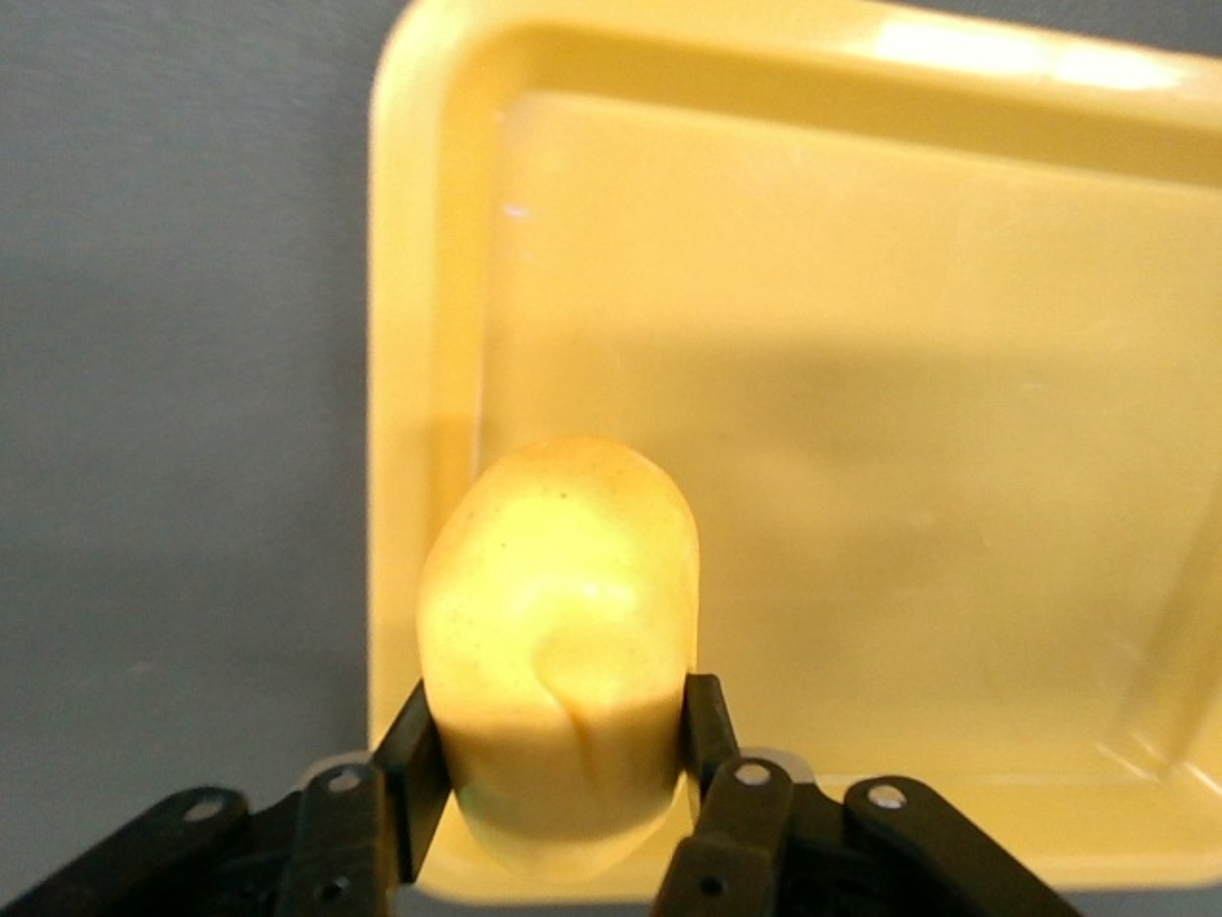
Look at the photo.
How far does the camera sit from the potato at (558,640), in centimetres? 13.3 cm
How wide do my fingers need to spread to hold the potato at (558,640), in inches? 2.1 in
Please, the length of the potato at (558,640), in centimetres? 8.3 cm
